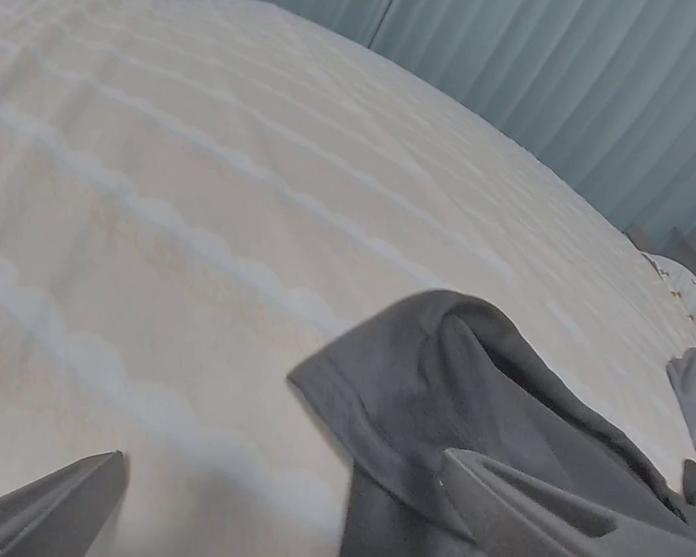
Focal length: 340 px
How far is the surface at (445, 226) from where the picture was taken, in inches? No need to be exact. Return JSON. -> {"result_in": 11}
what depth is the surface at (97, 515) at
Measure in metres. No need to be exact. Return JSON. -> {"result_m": 0.06}
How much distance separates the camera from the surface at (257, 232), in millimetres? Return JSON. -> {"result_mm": 170}
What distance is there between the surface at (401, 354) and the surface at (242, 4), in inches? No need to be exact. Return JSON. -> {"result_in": 39}
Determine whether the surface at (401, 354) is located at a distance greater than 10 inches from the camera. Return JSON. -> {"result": false}
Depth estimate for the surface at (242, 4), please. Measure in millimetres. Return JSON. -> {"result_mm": 735}
